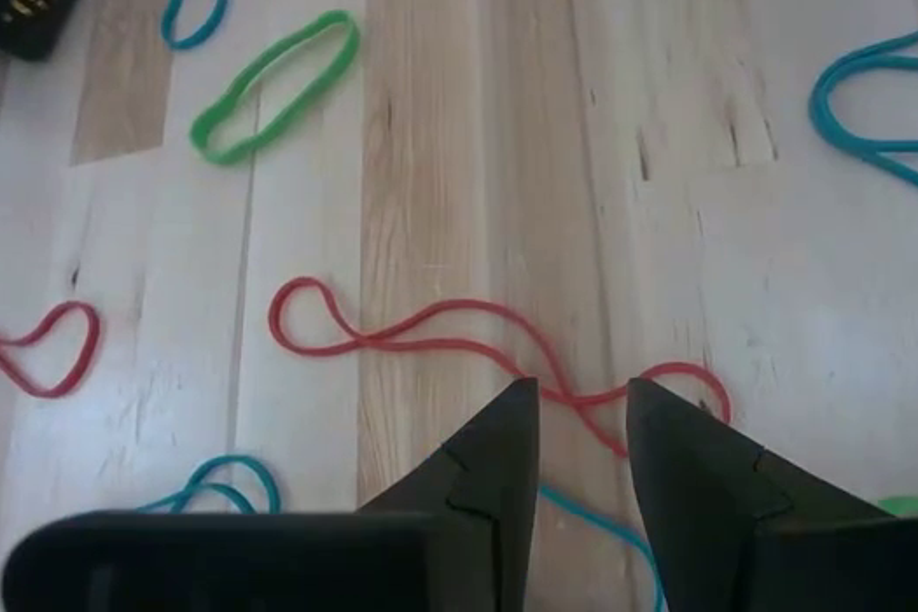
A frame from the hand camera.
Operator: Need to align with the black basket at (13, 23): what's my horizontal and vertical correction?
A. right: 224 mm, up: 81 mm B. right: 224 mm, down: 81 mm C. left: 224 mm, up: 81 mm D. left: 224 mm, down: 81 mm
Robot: C.
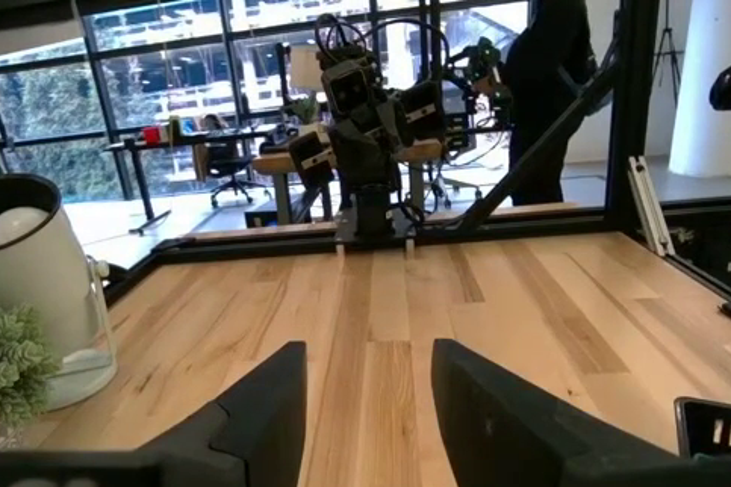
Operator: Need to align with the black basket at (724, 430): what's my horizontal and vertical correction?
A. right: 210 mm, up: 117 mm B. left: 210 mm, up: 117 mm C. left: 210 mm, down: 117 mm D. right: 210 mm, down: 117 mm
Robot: D.
